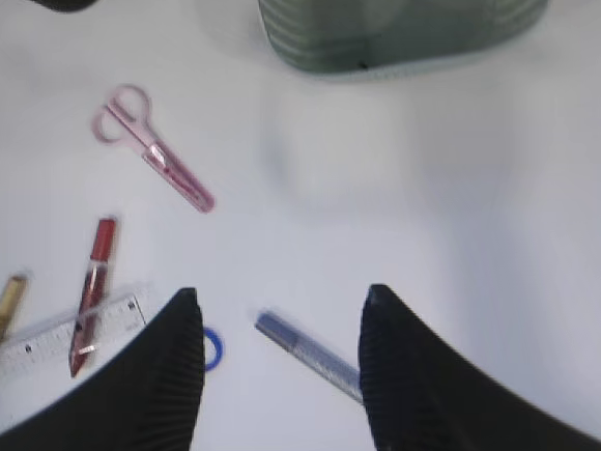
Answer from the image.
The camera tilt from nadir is 13°.
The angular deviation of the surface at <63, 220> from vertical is 90°.
